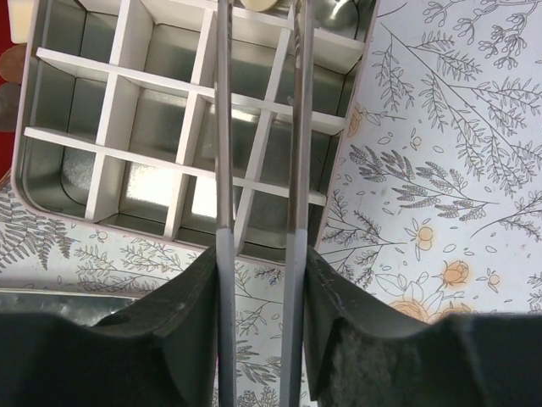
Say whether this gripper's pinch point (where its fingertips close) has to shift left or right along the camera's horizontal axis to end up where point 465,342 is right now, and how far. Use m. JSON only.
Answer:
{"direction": "right", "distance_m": 0.022}

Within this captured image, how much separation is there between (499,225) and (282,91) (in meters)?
0.189

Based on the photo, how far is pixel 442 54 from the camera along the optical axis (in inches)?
10.08

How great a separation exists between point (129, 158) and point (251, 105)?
76 mm

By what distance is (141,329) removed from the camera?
0.065 m

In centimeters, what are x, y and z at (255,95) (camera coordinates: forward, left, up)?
(25.5, 1.1, 7.5)

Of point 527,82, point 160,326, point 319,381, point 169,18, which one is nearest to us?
point 160,326

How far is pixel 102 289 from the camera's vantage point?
0.270 meters

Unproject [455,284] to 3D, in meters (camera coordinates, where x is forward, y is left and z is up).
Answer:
(0.275, -0.138, -0.061)

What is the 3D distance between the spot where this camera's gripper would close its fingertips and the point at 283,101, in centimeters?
10.7

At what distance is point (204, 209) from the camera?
263mm

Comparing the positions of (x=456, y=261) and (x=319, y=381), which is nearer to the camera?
(x=319, y=381)

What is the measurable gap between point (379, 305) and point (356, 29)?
0.219m

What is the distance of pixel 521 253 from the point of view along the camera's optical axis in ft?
0.896

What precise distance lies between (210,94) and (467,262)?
219mm

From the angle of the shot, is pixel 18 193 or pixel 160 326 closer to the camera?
pixel 160 326

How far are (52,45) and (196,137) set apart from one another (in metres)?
0.100

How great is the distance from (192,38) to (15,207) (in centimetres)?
17.7

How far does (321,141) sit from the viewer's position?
0.256 meters

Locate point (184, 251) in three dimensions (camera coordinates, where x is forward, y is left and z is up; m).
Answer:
(0.269, 0.064, -0.035)

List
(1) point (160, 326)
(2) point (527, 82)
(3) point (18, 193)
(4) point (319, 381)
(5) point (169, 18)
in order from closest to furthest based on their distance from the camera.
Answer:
1. (1) point (160, 326)
2. (4) point (319, 381)
3. (3) point (18, 193)
4. (5) point (169, 18)
5. (2) point (527, 82)

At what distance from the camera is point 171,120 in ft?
0.836

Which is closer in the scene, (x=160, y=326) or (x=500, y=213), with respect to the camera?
(x=160, y=326)

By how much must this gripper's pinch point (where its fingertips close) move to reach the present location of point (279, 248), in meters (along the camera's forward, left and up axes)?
(0.116, -0.010, -0.013)

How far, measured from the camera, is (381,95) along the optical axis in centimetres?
25.8

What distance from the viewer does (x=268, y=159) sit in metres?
0.259

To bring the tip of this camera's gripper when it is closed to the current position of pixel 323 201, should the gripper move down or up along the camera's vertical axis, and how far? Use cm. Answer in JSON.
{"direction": "up", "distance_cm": 2.1}
